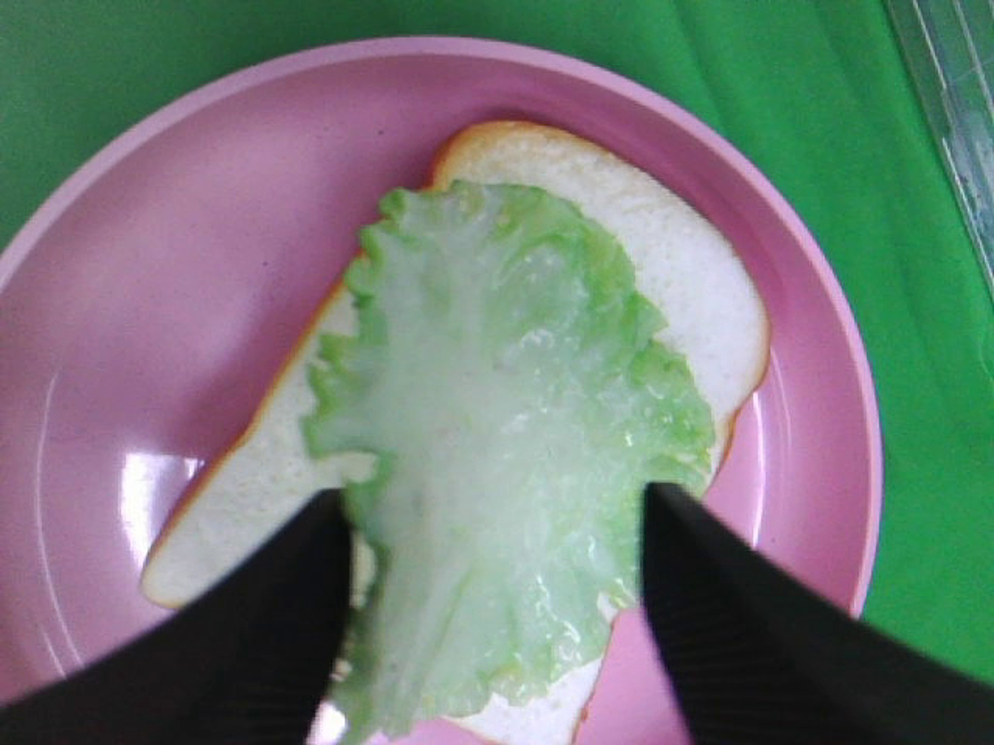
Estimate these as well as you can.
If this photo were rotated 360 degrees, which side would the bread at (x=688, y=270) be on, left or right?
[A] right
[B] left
[A]
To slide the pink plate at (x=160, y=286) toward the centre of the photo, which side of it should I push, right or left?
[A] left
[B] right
[A]
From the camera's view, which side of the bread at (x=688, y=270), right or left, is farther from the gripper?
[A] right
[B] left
[A]
